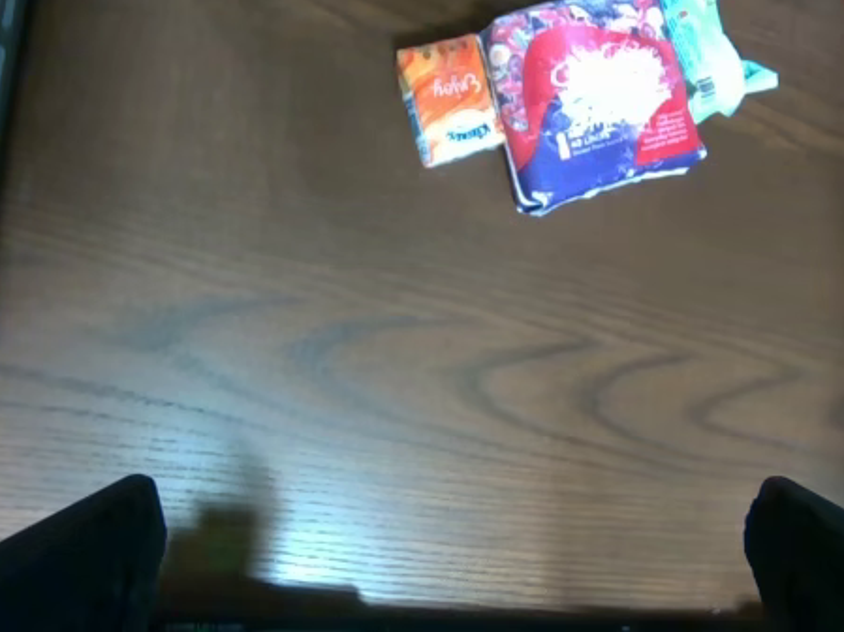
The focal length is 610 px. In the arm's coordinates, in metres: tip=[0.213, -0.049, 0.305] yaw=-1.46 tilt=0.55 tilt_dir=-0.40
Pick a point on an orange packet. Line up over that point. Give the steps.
Orange packet: pixel (442, 70)
Where the gripper would land: (312, 351)
Error right in the picture: about 0.074 m
Error up in the picture: about 0.179 m
Picture right, in the arm's axes = (cos(yaw), sin(yaw)) = (cos(-1.46), sin(-1.46)) = (0.111, -0.994)
Picture up, in the arm's axes = (-sin(yaw), cos(yaw)) = (0.994, 0.111)
Move = error right * picture right + error up * picture up = 0.074 * (0.111, -0.994) + 0.179 * (0.994, 0.111) = (0.186, -0.054) m
New position = tip + move = (0.213, -0.049) + (0.186, -0.054) = (0.399, -0.103) m
Length of the move = sqrt(0.186^2 + (-0.054)^2) = 0.194 m
Lined up to begin with (within 0.02 m)? 0.194 >= 0.02, so no
